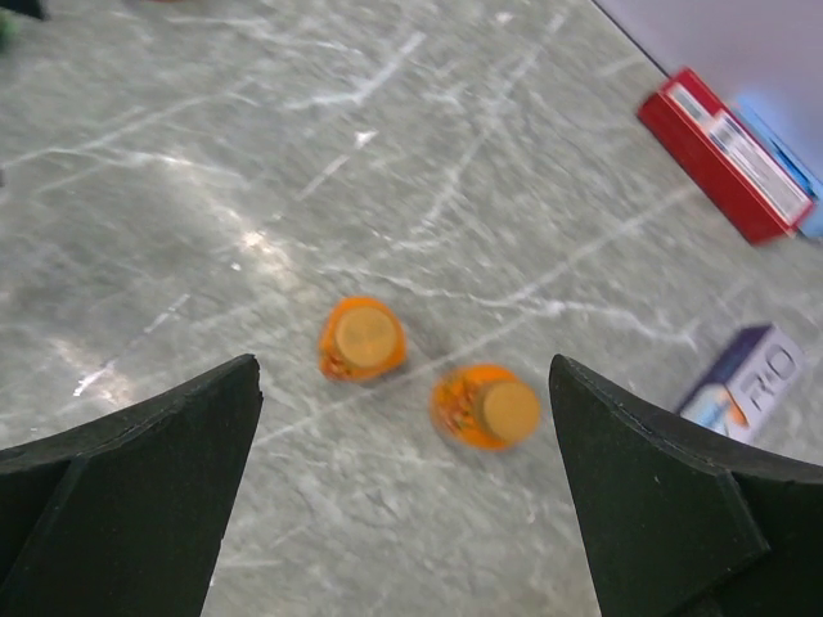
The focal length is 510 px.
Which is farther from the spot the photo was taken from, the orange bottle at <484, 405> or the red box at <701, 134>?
the red box
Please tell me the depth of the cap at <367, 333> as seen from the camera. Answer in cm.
approx. 31 cm
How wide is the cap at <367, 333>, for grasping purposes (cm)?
approx. 4 cm
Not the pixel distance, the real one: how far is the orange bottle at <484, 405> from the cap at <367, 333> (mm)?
approx. 87 mm
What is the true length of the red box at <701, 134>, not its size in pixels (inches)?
approx. 7 in
